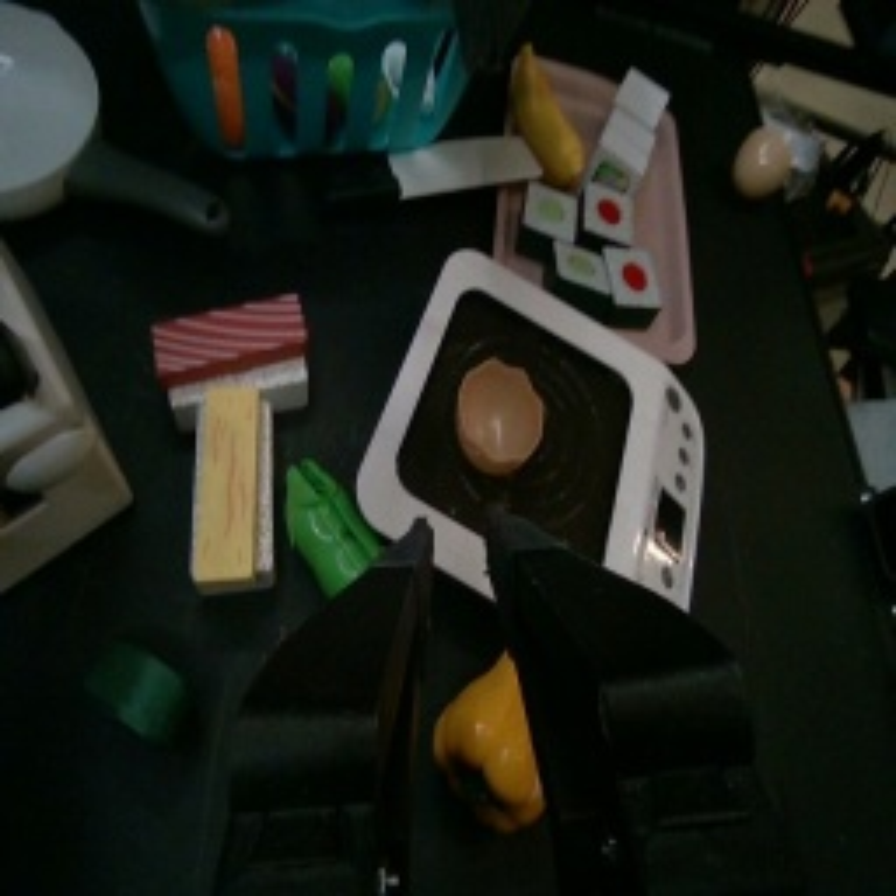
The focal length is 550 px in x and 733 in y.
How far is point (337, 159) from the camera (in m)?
0.374
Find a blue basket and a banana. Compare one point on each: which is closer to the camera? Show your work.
Blue basket: pixel (316, 82), depth ≈ 32.0 cm
Banana: pixel (540, 117), depth ≈ 40.4 cm
Depths: 32.0 < 40.4
Closer: blue basket
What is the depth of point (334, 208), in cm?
36.0
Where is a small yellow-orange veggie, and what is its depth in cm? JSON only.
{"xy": [484, 740], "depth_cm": 22.0}
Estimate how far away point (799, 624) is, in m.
0.327
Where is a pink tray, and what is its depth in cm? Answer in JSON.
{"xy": [673, 285], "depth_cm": 40.0}
